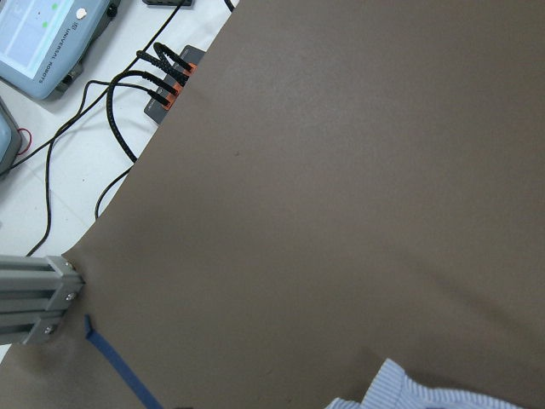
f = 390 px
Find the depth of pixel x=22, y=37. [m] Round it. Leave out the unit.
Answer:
0.55
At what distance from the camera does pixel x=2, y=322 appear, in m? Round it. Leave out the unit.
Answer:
0.28
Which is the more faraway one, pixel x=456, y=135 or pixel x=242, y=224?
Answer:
pixel x=242, y=224
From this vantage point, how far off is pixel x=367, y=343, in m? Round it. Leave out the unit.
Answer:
0.24
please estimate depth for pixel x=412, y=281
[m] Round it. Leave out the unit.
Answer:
0.24
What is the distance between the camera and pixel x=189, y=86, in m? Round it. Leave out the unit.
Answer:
0.33
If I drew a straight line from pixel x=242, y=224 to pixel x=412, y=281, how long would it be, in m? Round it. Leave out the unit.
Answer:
0.12
